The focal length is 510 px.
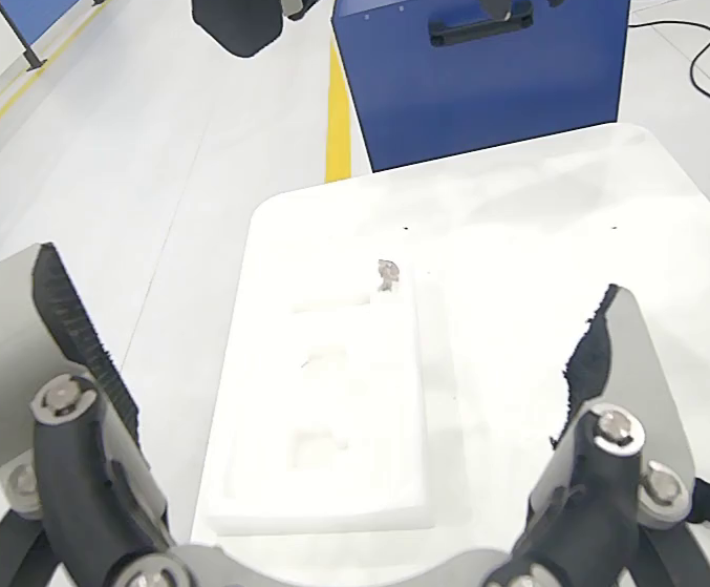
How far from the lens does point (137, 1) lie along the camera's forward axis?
425.9 cm

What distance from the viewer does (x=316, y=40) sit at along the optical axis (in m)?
2.716

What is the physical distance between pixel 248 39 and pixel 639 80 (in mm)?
2059

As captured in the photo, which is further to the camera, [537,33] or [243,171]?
[243,171]

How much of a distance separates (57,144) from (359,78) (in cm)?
256.8

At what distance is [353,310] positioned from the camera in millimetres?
572

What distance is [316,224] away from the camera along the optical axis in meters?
0.739

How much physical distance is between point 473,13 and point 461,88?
0.373ft

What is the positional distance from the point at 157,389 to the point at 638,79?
1991mm

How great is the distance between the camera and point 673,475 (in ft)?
0.259

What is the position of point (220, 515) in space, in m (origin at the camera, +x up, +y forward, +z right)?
(-0.192, 0.442, -0.117)

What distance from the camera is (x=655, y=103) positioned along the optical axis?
1724mm

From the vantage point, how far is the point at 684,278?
53.0 centimetres

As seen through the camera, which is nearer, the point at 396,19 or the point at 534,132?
the point at 396,19

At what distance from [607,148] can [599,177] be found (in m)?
0.067

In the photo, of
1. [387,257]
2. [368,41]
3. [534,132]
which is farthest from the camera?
[534,132]

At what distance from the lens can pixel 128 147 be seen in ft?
7.894

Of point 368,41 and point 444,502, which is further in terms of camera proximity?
point 368,41

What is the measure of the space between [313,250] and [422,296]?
183 mm

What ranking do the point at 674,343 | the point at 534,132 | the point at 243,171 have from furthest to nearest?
the point at 243,171 → the point at 534,132 → the point at 674,343

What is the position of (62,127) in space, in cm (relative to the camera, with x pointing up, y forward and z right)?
(96.6, 279.7, -171.4)

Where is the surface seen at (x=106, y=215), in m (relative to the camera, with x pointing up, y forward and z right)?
(0.323, 2.043, -1.040)

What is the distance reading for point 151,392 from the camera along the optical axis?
137.8cm
